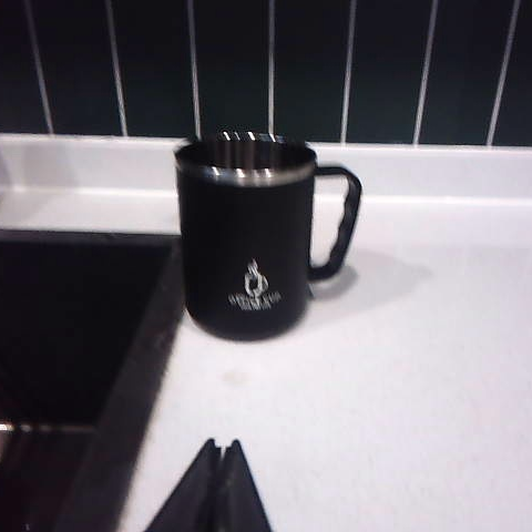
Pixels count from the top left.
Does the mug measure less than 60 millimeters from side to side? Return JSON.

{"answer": false}

